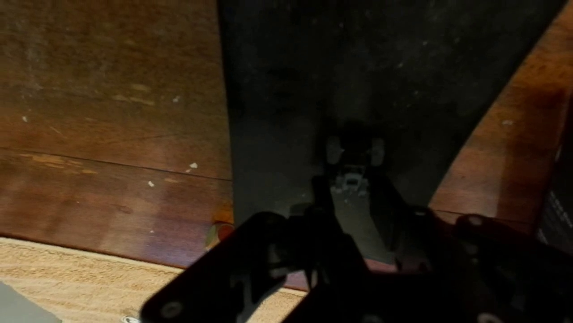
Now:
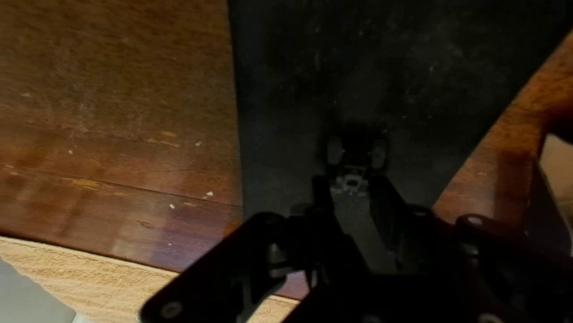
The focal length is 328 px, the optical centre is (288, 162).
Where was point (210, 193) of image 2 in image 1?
[194, 164]
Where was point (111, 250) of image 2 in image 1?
[86, 242]
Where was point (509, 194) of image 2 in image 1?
[534, 147]
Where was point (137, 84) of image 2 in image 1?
[95, 17]
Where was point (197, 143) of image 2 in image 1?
[174, 99]
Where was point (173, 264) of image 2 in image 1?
[158, 255]
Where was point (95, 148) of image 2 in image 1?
[53, 112]
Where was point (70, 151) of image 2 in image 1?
[24, 118]
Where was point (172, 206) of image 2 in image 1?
[151, 184]
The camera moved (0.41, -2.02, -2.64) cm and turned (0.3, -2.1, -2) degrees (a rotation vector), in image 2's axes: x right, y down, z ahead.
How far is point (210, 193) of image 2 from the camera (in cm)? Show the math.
In image 1: (194, 164)
Lens distortion: small
With the camera's turn undone = (194, 164) rotated by (-0.3, 2.1, 2) degrees = (207, 163)
Shift in y = 163 - 193 = -30 px
Pixels from centre = 163 - 162 = 1 px
Depth = (focal length * move down - pixels from centre * move ahead) / shift = (328 * (-2.02) - 1 * (-2.64)) / (-30) = (-662.56 - (-2.64)) / (-30) = -659.92 / (-30) = 22.0 cm
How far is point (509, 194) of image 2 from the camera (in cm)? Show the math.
In image 1: (534, 147)
Lens distortion: small
With the camera's turn undone = (534, 147) rotated by (-0.3, 2.1, 2) degrees = (554, 157)
Shift in x = 554 - 509 = 45 px
Pixels from centre = 554 - 288 = 266 px
Depth = (focal length * move right - pixels from centre * move ahead) / shift = (328 * 0.41 - 266 * (-2.64)) / 45 = (134.48 - (-702.24)) / 45 = 836.72 / 45 = 18.6 cm
